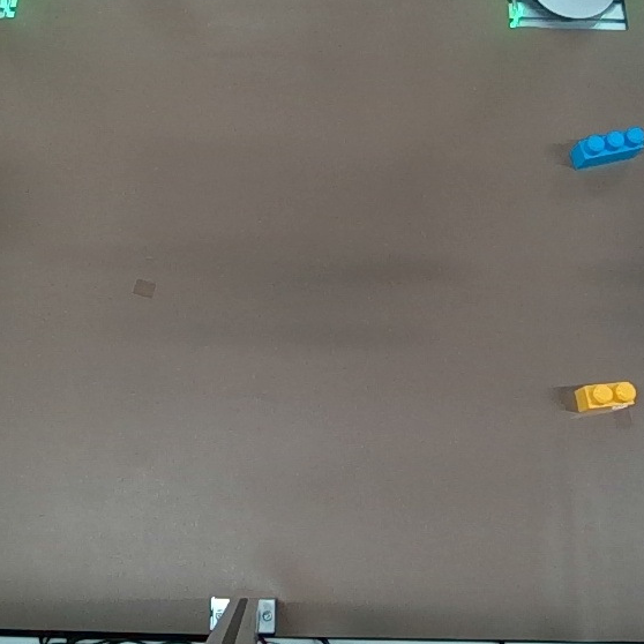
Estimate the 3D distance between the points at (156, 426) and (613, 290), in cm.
69.3
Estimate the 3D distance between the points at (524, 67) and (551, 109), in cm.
8.5
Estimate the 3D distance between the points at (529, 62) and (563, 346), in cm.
47.4
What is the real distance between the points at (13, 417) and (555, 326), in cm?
78.2
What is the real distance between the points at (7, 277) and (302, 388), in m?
0.465
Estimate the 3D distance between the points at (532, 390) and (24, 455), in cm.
71.0
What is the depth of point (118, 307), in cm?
110.2
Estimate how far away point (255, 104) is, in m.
1.211
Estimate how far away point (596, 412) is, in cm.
104.1
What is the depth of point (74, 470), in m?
1.027
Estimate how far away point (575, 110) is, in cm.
120.4
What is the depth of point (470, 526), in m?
1.002
